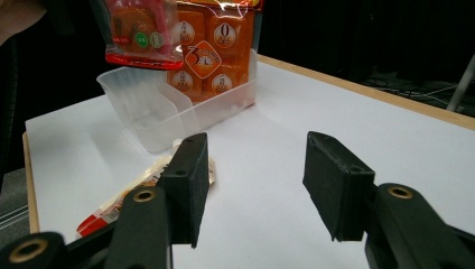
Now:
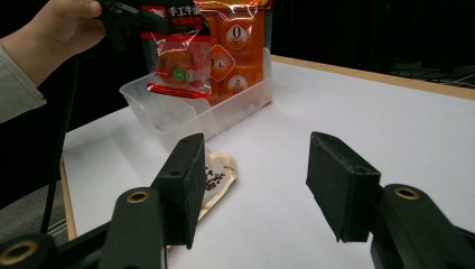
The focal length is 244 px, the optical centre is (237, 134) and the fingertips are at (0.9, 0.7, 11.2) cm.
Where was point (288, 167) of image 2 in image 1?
[268, 172]
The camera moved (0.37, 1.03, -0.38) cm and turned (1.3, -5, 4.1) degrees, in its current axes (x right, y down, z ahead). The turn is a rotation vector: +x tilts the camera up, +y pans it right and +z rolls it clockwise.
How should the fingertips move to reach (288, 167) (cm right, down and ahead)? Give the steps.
Same point in image 1: (268, 172)
Lens distortion: small
Corrected for the turn = (268, 172) rotated by (-1.3, 5, -4.1) degrees = (293, 175)
Shift in y = 175 - 167 = 8 px, too small to triangulate
Depth: about 30.3 cm
Right of the camera = (x - centre x) * depth / focal length = (288 - 237) * 30.3 / 244 = 6.3 cm
Down from the camera = (y - centre y) * depth / focal length = (167 - 134) * 30.3 / 244 = 4.1 cm
Offset = (right, down, depth) - fingertips = (6.3, 4.1, 30.3) - (0.9, 0.7, 11.2) = (5.4, 3.4, 19.1) cm
Between the fingers? no
